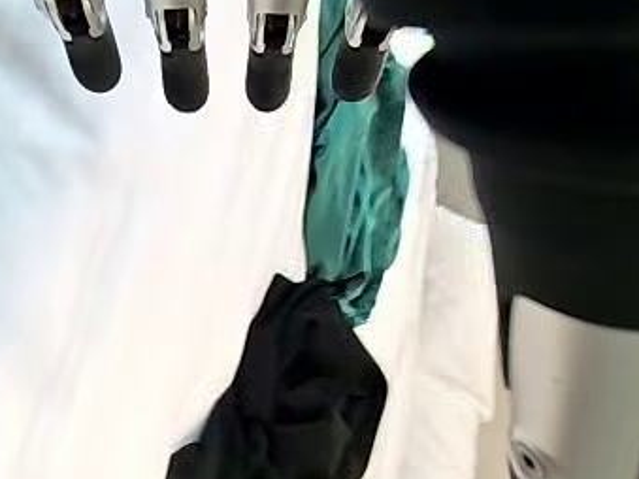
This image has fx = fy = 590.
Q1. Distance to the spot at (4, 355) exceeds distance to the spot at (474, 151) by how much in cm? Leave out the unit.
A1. 16.3

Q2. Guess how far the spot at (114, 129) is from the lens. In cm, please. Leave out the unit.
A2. 29.0

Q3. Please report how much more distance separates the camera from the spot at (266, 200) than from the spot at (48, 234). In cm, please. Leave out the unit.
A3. 20.2

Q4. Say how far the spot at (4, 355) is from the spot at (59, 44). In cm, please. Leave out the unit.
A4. 14.5

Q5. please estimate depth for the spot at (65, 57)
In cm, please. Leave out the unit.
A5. 26.9

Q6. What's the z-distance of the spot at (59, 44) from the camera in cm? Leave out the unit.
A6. 26.8

